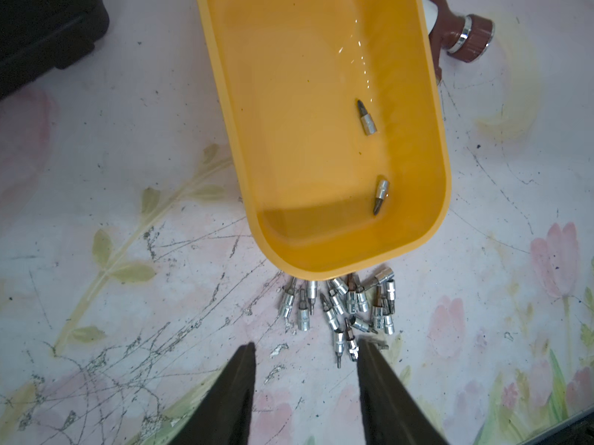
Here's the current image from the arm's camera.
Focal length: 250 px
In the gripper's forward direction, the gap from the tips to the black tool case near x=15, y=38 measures 10 centimeters.
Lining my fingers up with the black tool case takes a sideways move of 16 centimeters to the left.
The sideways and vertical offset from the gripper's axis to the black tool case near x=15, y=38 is 16 centimeters to the left and 11 centimeters up.
